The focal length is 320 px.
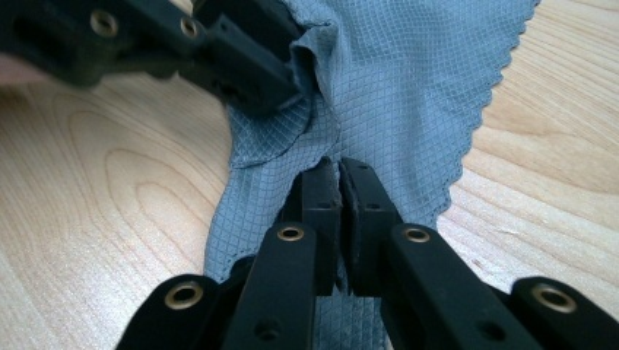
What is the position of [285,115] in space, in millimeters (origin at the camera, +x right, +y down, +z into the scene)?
(-8, -21, 113)

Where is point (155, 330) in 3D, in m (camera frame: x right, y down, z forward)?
(-0.024, 0.024, 0.049)

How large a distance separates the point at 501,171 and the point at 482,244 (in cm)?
3.1

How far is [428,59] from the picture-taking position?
13.8 cm

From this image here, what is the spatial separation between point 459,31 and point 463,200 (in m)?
0.09

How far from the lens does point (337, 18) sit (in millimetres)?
147

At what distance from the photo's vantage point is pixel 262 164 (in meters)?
0.11

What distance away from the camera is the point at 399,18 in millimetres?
147

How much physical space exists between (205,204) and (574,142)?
144 millimetres

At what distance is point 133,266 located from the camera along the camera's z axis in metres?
0.10

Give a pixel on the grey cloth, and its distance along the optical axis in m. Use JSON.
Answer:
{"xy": [394, 80], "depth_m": 0.124}

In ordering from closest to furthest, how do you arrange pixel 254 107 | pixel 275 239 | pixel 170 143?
pixel 275 239
pixel 254 107
pixel 170 143

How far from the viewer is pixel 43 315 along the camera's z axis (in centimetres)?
9.8

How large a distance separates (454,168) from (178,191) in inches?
3.98

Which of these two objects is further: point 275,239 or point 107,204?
point 107,204

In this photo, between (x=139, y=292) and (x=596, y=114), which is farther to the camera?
(x=596, y=114)

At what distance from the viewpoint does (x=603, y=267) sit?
0.332 ft

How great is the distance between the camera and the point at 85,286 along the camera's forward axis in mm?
102
